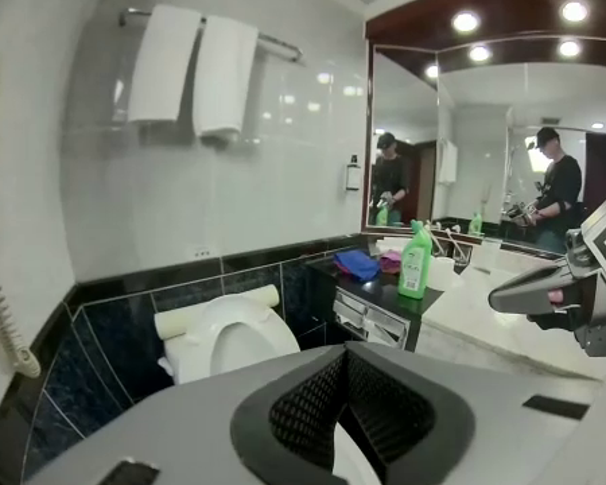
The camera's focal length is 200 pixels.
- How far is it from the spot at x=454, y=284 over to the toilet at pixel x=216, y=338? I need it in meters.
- My estimate is 0.778 meters.
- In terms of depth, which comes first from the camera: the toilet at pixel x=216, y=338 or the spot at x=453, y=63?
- The toilet at pixel x=216, y=338 sits closer.
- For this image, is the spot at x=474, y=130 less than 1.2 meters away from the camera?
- No
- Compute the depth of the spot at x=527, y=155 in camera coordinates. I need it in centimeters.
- Looks like 127.1 centimeters.
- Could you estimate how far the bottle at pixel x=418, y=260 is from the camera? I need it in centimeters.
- I'd say 52.7 centimeters.
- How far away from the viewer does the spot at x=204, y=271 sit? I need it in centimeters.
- The camera is 66.6 centimeters from the spot at x=204, y=271.
